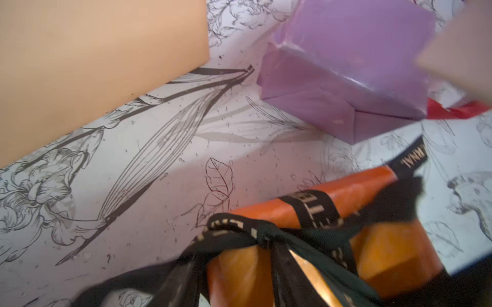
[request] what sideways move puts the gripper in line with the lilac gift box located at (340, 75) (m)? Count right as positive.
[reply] +0.085
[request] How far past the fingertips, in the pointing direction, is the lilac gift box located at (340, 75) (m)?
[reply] 0.091
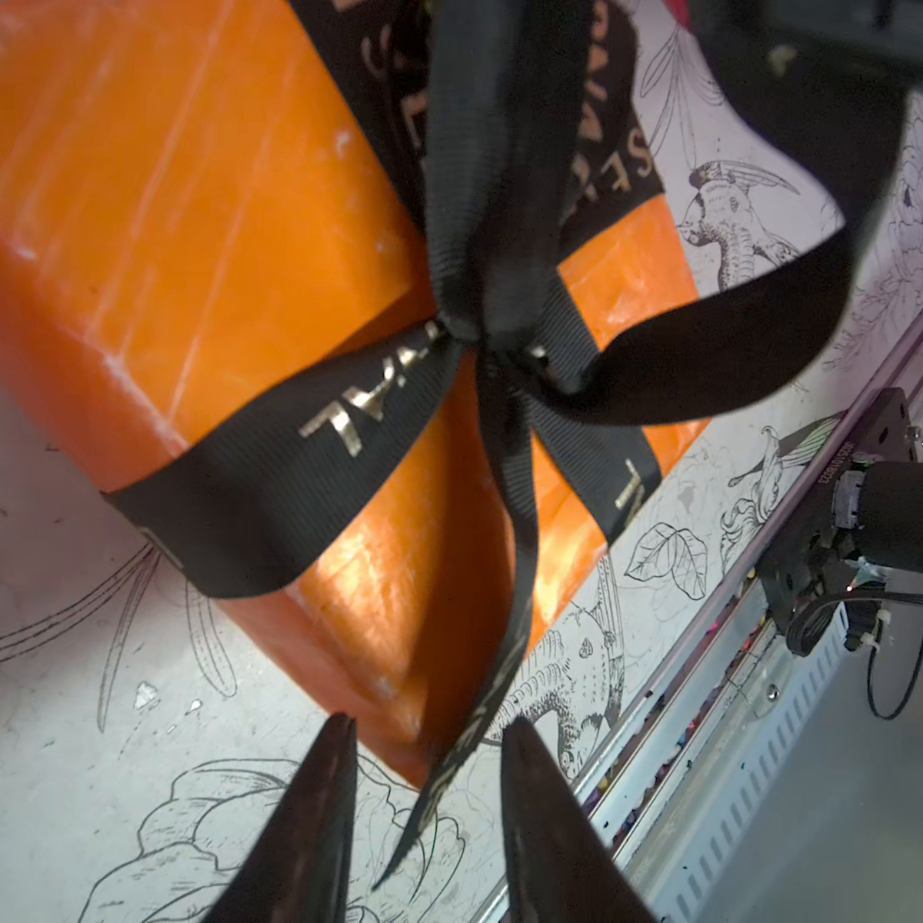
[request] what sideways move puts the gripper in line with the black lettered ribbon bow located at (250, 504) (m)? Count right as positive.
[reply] -0.028
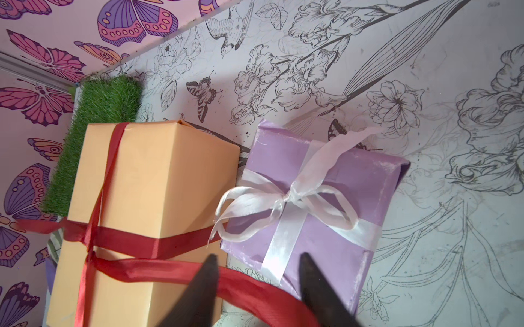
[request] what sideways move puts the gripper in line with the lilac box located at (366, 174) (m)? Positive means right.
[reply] +0.086
